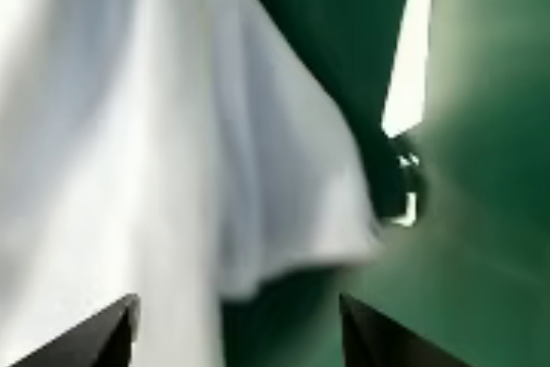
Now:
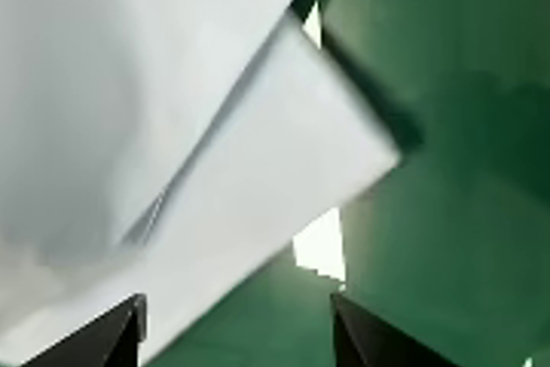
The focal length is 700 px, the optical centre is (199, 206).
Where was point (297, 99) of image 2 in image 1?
out of view
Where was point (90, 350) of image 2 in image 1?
on the gripper
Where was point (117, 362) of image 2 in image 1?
on the gripper
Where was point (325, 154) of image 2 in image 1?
out of view
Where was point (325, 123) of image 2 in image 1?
out of view
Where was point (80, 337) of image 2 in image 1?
on the gripper
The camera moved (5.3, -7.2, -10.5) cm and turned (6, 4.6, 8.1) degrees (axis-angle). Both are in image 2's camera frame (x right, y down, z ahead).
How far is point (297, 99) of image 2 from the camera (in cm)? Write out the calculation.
Match in image 1: out of view, so can't triangulate
Estimated depth ≈ 21.8 cm
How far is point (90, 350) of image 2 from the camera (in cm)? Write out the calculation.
Match in image 1: it moves with the camera, so can't triangulate
Estimated depth ≈ 13.4 cm
